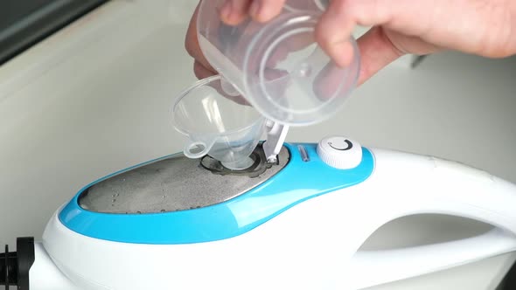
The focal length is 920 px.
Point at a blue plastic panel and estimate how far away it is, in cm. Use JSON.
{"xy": [226, 211], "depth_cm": 63.9}
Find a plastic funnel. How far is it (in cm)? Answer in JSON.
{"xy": [218, 123], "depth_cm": 67.8}
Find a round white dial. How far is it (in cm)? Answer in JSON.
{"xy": [340, 152], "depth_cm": 67.4}
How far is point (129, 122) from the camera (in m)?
0.89
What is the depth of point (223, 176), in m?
0.66
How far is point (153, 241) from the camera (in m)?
0.63
